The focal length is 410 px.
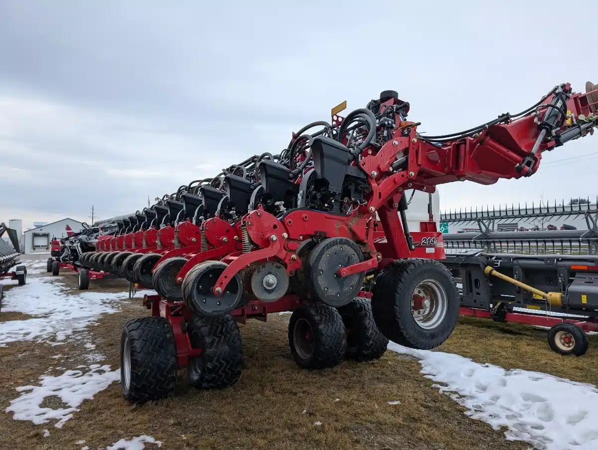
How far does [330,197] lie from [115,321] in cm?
658

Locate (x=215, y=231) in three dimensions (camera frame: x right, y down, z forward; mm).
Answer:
(-934, 75, 4535)

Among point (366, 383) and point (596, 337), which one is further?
point (596, 337)

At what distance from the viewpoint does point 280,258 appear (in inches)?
124

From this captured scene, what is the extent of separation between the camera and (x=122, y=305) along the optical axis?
10.1 metres

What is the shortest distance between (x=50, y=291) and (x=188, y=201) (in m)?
9.14

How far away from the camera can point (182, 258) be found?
4777mm

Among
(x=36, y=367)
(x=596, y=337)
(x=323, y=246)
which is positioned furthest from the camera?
(x=596, y=337)

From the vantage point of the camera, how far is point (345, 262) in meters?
3.15

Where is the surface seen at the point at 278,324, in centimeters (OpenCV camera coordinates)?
(-38, 189, 770)

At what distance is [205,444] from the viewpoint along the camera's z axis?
326 cm

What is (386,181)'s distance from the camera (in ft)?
11.4

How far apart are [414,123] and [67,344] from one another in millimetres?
6134

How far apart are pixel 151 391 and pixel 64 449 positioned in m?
0.88

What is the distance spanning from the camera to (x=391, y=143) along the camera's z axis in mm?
3490

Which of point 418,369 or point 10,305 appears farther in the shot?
point 10,305

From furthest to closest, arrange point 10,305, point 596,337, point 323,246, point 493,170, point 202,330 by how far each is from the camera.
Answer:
point 10,305 > point 596,337 > point 202,330 > point 493,170 > point 323,246

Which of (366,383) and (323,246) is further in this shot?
(366,383)

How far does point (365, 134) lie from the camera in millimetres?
4410

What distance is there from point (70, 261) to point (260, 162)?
55.7 feet

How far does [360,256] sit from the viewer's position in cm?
323

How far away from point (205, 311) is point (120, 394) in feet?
6.98

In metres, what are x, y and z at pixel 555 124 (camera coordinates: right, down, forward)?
(2.26, -0.89, 3.60)
